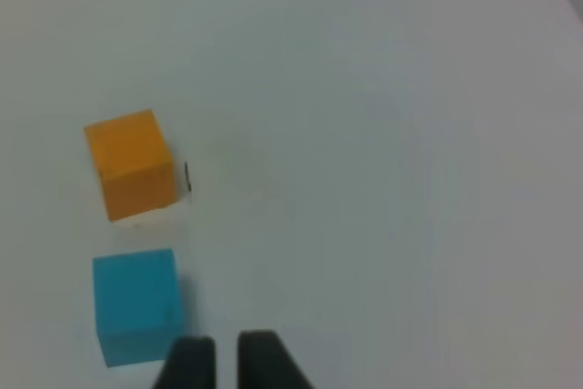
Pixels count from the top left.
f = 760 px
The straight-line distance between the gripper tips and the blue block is 239 mm.
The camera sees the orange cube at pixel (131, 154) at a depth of 403 mm.
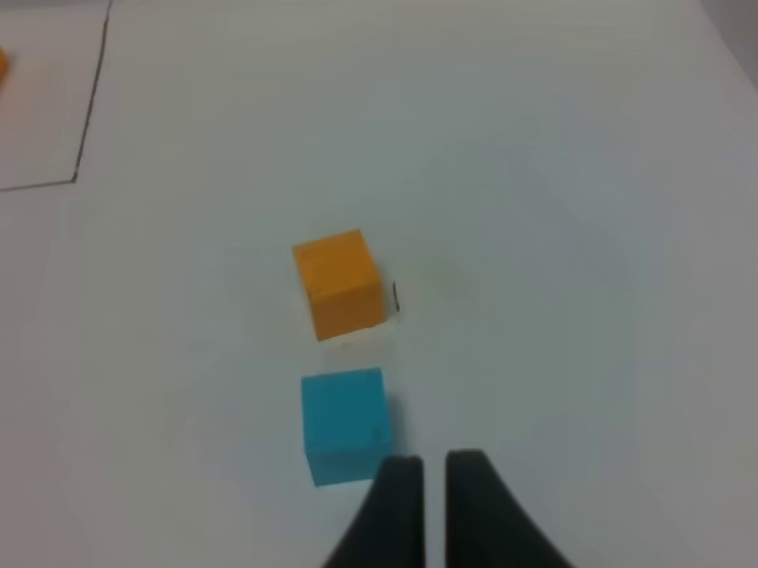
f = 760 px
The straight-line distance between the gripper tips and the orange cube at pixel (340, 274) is 288 mm.
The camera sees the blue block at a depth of 357 mm.
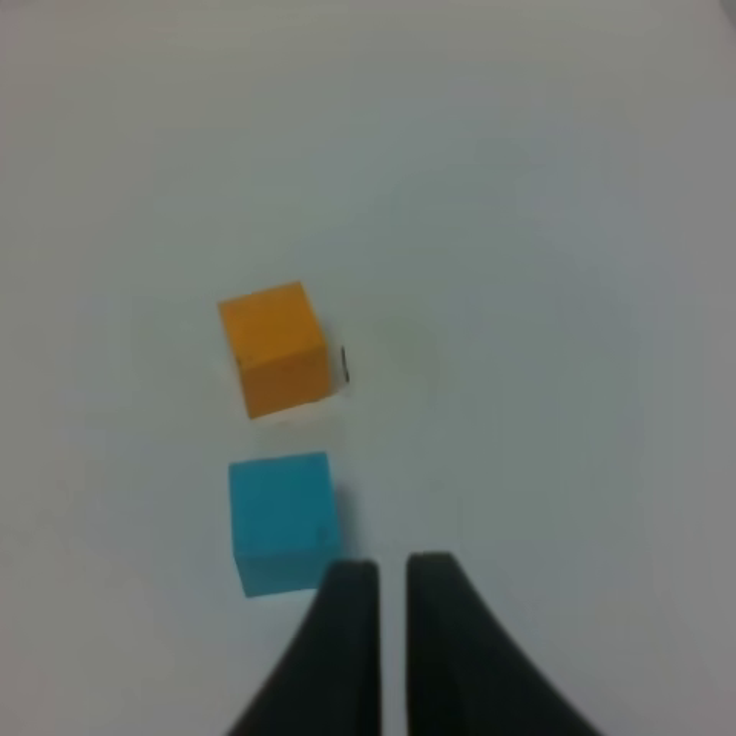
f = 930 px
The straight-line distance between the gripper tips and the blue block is 239 mm.
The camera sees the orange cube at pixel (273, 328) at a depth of 406 mm.
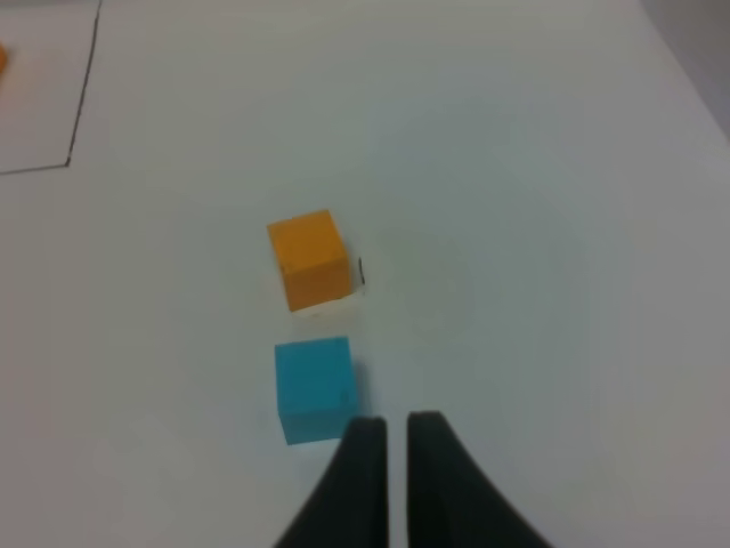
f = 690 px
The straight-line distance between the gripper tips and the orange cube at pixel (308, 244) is 291 mm.
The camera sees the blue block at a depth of 347 mm.
